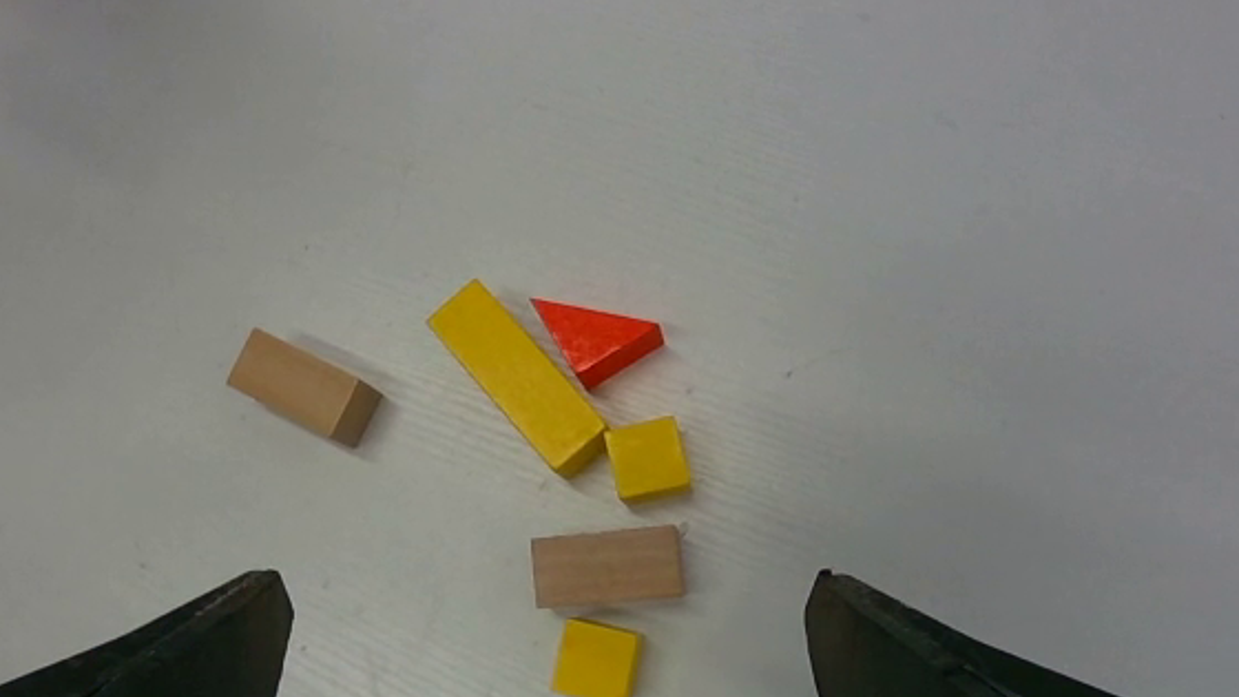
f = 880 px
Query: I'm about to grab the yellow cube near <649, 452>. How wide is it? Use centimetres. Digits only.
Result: 2.4
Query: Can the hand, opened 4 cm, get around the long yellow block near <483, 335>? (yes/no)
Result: yes
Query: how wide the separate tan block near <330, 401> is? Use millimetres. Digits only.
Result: 24
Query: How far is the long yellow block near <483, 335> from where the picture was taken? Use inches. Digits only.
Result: 12.3
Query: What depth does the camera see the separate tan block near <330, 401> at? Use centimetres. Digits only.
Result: 32.2
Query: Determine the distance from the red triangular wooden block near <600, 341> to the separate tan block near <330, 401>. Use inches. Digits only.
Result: 4.0
